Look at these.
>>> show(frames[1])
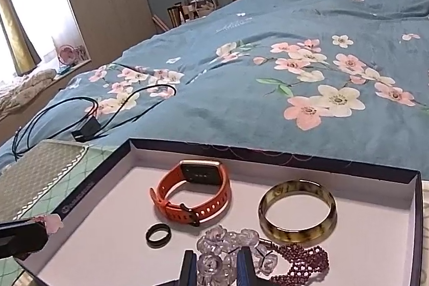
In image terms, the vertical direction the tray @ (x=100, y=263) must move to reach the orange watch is up.
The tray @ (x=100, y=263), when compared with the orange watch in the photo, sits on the left.
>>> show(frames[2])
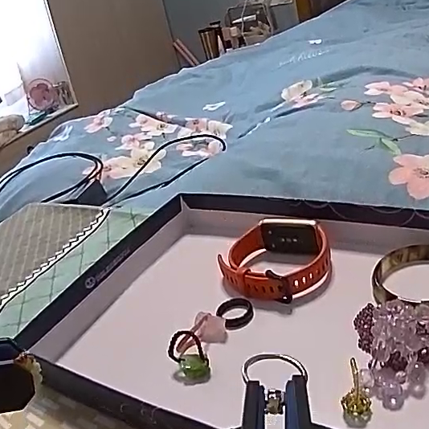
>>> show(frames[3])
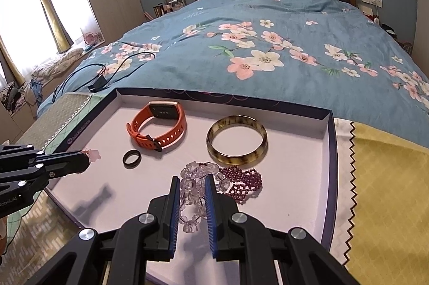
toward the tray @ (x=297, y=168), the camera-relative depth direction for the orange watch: closer
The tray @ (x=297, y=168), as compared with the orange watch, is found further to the right in the image.
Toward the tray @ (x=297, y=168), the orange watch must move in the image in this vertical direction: down.
